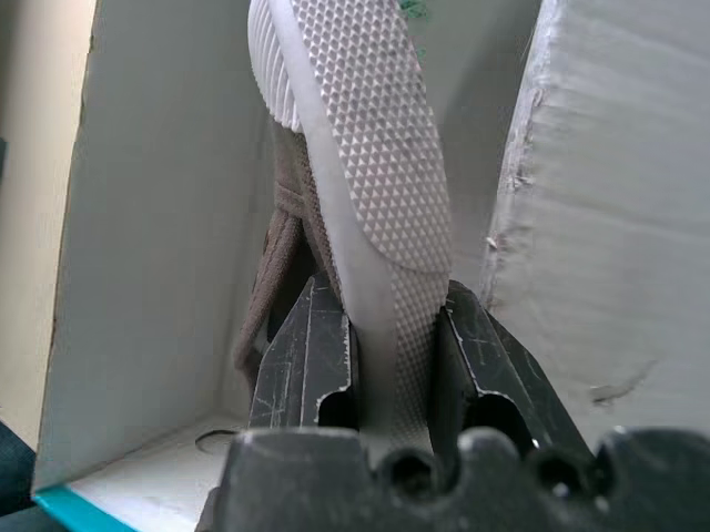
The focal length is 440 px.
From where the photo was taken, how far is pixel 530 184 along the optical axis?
0.092 meters

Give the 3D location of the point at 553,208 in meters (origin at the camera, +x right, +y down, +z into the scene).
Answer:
(0.044, -0.012, 0.095)

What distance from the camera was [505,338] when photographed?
0.231 ft

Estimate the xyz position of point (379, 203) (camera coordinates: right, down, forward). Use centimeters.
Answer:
(0.4, -0.9, 6.3)

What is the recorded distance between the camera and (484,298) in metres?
0.096

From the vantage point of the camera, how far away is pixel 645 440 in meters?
0.049

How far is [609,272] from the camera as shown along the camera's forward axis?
99 mm

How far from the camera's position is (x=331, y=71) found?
0.063 meters

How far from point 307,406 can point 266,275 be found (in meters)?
0.065

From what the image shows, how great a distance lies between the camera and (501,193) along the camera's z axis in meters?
0.093

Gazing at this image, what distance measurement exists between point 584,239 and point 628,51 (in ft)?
0.135

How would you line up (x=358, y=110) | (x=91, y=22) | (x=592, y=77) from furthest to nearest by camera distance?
1. (x=91, y=22)
2. (x=592, y=77)
3. (x=358, y=110)

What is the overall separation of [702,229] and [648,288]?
0.71 inches

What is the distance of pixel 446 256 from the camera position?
6.8cm

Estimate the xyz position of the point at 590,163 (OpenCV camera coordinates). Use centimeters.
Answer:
(5.2, -2.2, 9.4)

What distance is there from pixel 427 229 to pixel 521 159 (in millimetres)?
39

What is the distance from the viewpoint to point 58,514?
0.142 meters

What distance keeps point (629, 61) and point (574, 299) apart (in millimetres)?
53

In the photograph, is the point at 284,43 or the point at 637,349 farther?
the point at 637,349

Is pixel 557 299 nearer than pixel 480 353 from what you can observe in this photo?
No

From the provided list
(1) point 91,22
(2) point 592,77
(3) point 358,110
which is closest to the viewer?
(3) point 358,110

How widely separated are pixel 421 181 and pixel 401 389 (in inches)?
1.35

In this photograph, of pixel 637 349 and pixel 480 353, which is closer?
pixel 480 353
